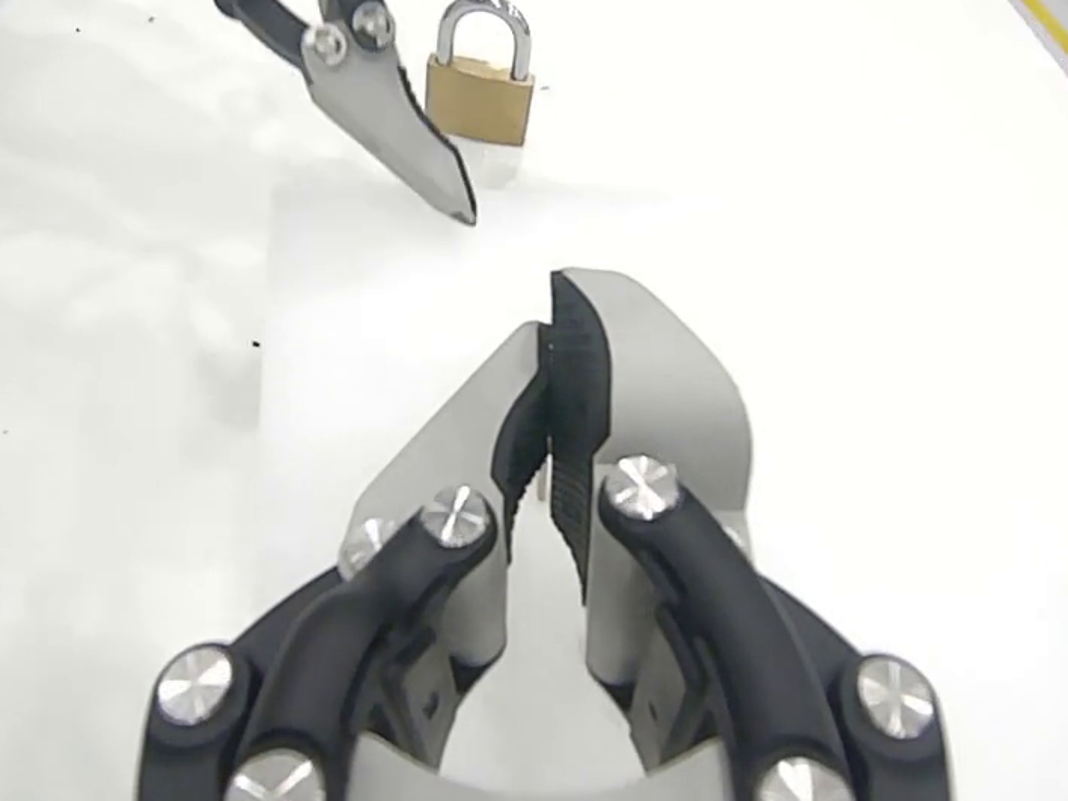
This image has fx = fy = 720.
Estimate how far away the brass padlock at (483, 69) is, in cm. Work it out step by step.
Real span ≈ 4.4 cm
Edges: (427, 61), (532, 76)
Span in the image = √((532 - 427)² + (76 - 61)²) = 106 px
Distance = focal length × real span / span in the image = 720 × 4.4 / 106 = 29.9 cm
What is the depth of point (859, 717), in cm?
6.9
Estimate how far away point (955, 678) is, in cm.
19.4
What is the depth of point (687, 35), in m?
0.392
